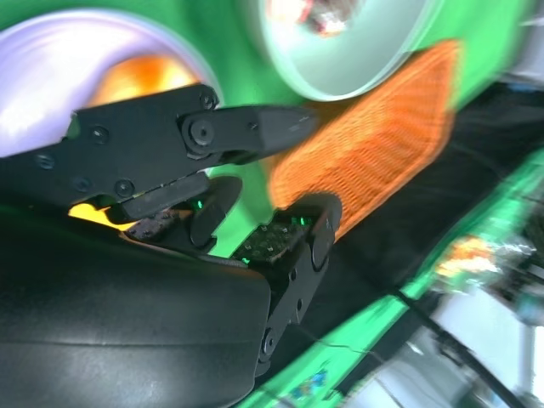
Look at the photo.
Input: Give the depth of point column 375, row 110 relative to the camera. In millimeters, please.
Output: 489 mm
Input: Measure the straight-line distance from point column 94, row 93 to point column 237, row 16. In millimeters, please.
Output: 139 mm
Input: Quick one: depth of point column 19, row 90 (millimeters)?
Output: 217 mm
Input: what depth is point column 311, row 157 at
In millimeters, please.
Output: 456 mm
Input: point column 94, row 93 further from lens than point column 237, row 16
Reply YES or NO.
Output: NO
Input: What's the camera depth reading for point column 325, row 26 (millimeters)?
Output: 336 mm
Input: What's the depth to point column 327, row 332 (millimeters)?
Output: 810 mm
Input: What's the 3D distance point column 327, row 332 to point column 19, row 90 (millimeters)?
Output: 771 mm
